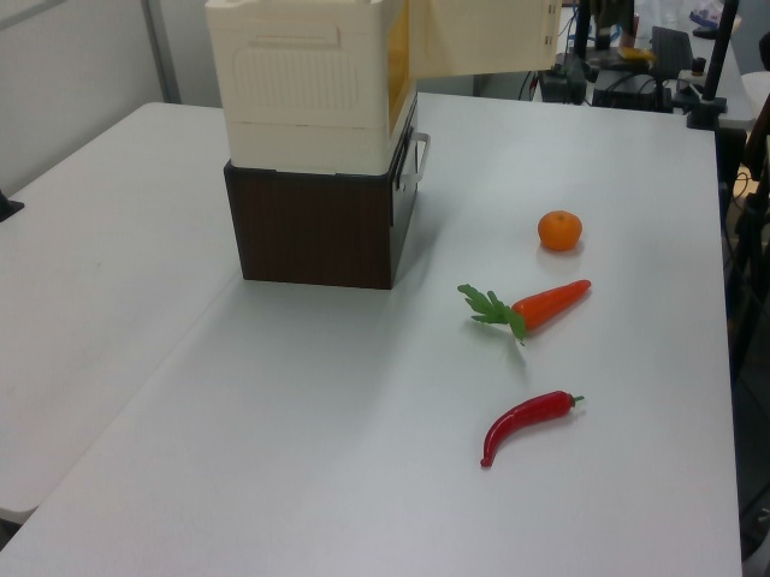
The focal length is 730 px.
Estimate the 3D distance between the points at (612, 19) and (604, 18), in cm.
1.9
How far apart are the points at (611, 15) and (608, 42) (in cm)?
6.0
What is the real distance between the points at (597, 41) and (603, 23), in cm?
4.4
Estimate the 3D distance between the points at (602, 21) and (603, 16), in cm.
1.1
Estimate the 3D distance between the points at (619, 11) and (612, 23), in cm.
3.1
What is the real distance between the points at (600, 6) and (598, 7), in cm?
0.4
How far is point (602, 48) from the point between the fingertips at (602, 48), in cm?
0.7
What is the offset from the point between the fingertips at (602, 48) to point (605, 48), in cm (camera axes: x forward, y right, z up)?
-0.7, 0.3, -0.2
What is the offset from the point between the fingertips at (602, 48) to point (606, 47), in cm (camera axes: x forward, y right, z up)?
-1.3, 0.3, -0.2
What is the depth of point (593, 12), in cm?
111.8
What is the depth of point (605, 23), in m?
1.076
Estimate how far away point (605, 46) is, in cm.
111.4
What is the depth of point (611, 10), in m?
1.050
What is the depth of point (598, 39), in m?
1.114
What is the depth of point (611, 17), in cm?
107.4
